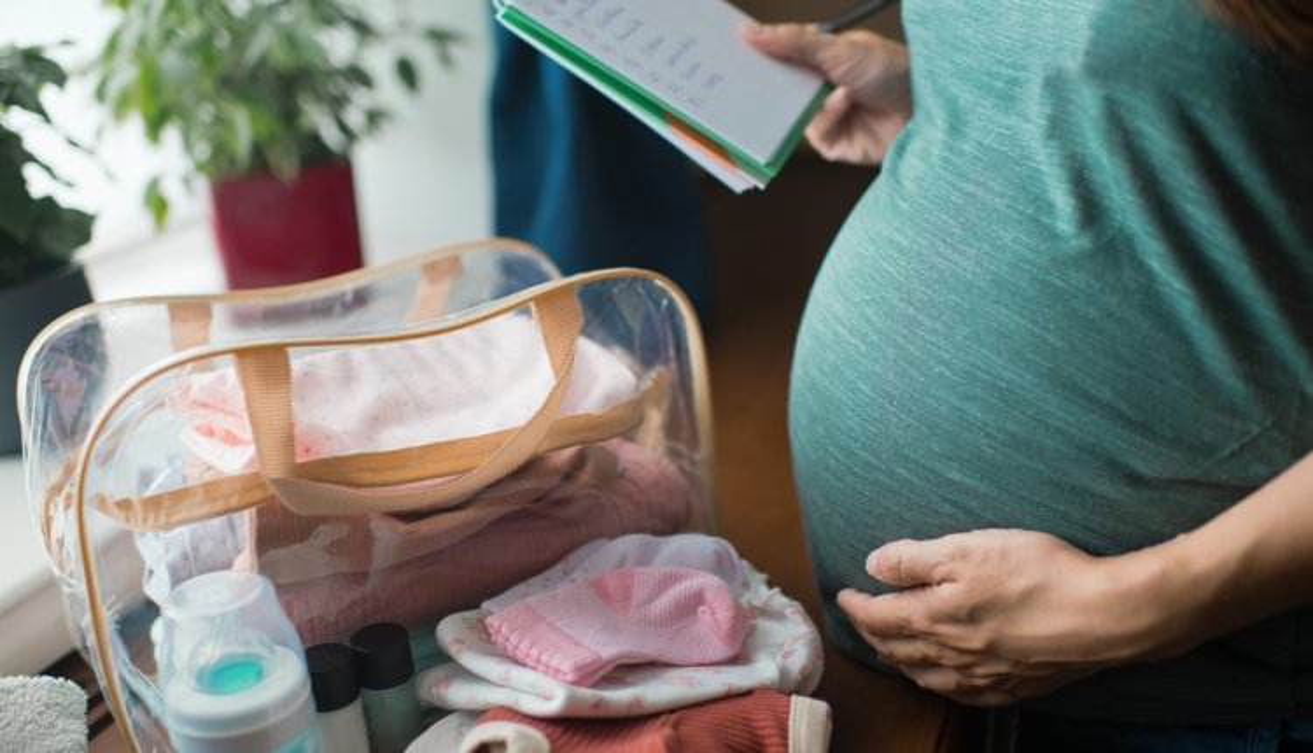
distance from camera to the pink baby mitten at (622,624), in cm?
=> I'd estimate 95.9 cm.
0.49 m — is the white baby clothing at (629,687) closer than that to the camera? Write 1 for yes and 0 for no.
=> 0
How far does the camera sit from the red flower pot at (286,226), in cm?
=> Estimated at 147.1 cm.
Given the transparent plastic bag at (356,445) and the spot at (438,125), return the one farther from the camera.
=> The spot at (438,125) is deeper.
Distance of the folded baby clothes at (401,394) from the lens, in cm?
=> 99.0 cm.
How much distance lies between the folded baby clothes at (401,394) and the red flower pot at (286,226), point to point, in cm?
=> Roughly 51.9 cm.
